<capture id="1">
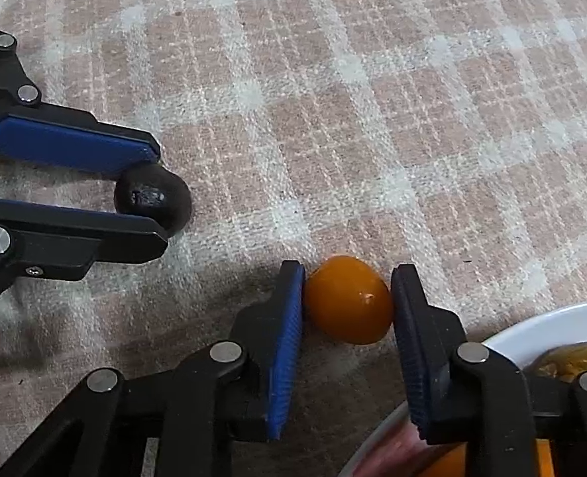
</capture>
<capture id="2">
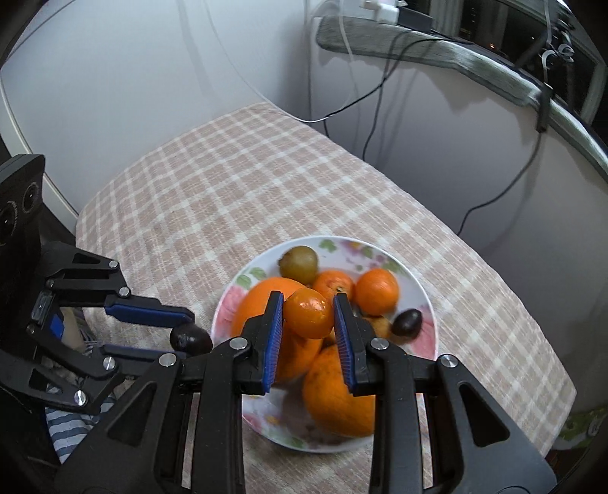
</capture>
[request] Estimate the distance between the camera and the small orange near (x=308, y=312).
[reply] The small orange near (x=308, y=312) appears at a camera distance of 109 millimeters.
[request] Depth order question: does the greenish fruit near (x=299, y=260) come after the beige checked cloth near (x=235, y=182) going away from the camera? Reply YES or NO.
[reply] NO.
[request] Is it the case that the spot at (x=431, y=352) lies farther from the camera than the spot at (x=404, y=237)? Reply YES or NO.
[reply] NO.
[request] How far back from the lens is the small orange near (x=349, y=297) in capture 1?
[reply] The scene depth at the small orange near (x=349, y=297) in capture 1 is 112 millimeters.
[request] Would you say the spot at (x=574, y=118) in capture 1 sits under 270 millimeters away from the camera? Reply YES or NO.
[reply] YES.
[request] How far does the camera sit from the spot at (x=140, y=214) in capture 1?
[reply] Judging by eye, the spot at (x=140, y=214) in capture 1 is 114 millimeters from the camera.
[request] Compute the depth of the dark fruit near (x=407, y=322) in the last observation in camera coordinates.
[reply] The camera is separated from the dark fruit near (x=407, y=322) in the last observation by 156 millimeters.
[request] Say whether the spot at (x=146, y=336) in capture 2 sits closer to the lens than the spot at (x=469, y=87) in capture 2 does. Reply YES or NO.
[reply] YES.
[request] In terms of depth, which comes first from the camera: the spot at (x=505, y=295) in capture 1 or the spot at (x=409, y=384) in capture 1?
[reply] Between the spot at (x=505, y=295) in capture 1 and the spot at (x=409, y=384) in capture 1, the lens is nearest to the spot at (x=409, y=384) in capture 1.
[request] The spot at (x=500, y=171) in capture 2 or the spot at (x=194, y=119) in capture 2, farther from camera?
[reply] Of the spot at (x=500, y=171) in capture 2 and the spot at (x=194, y=119) in capture 2, the more distant from the viewpoint is the spot at (x=194, y=119) in capture 2.
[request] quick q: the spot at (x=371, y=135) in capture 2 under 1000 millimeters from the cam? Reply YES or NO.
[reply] YES.
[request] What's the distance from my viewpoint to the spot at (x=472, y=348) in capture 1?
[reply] The range from the camera to the spot at (x=472, y=348) in capture 1 is 80 millimeters.
